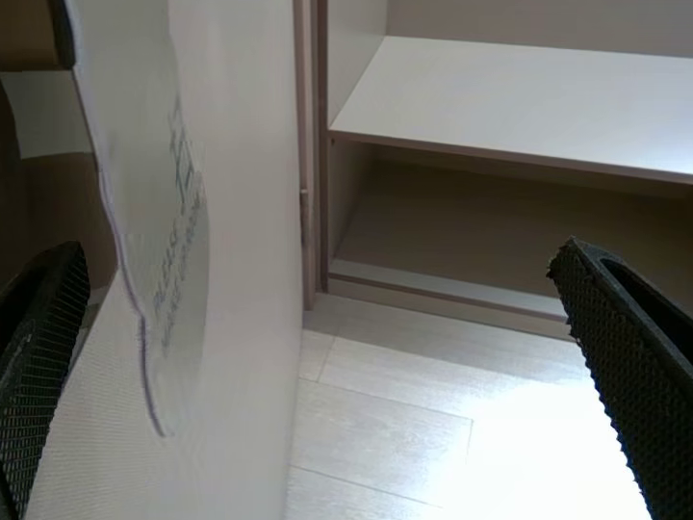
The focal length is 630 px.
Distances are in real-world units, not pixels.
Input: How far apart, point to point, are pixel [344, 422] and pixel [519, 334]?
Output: about 42.7 cm
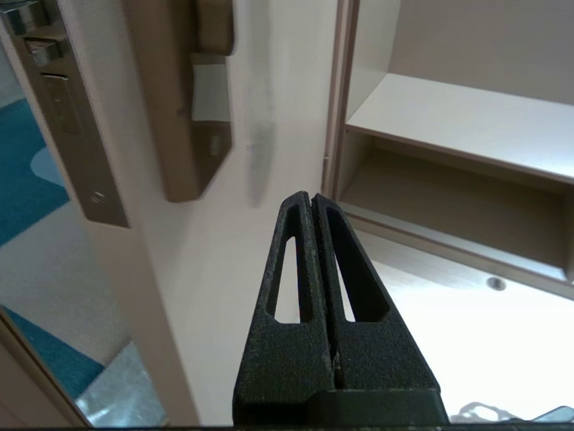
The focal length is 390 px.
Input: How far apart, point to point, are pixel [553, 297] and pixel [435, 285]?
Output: about 37.9 cm
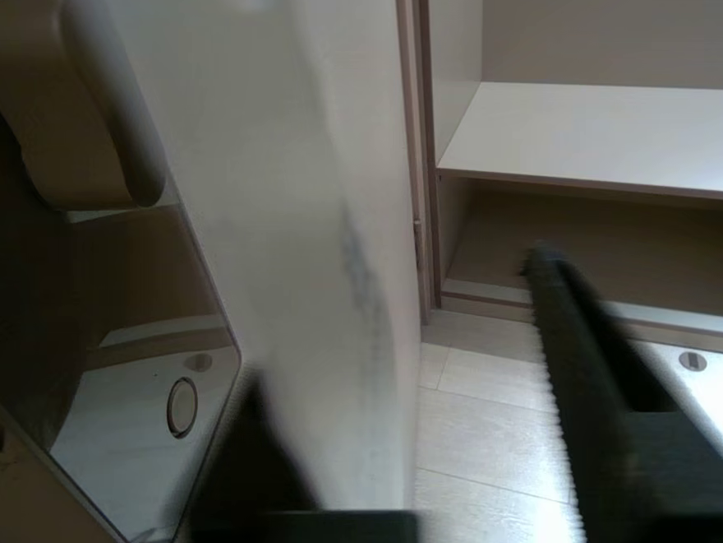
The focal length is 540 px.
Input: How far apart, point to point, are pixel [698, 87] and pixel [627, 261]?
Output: about 44.7 cm
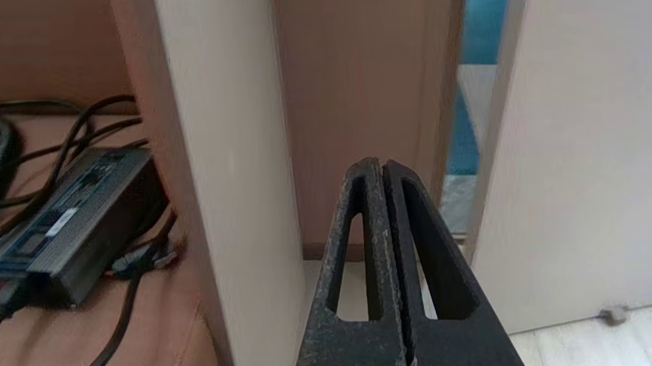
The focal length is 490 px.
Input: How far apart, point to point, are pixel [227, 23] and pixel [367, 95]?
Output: about 34.7 cm
